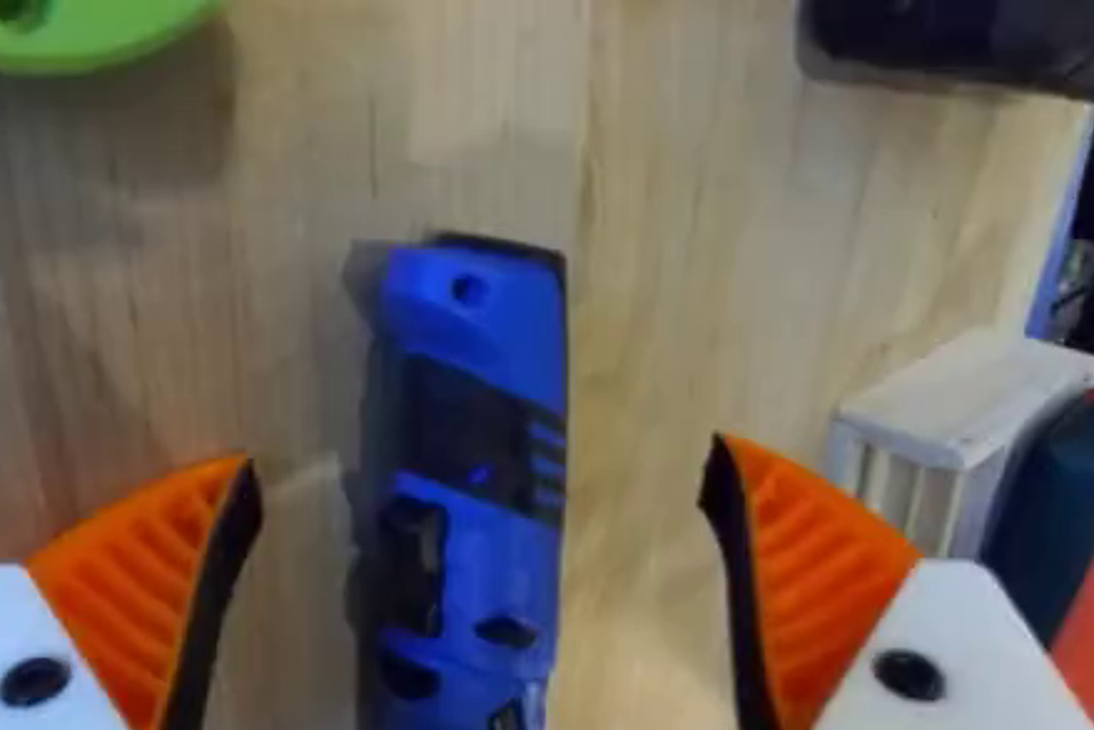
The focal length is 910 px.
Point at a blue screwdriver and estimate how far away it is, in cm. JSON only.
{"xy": [459, 509], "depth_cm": 19.8}
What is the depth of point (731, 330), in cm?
29.3
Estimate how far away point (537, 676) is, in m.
0.222
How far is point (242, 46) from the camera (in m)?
0.166
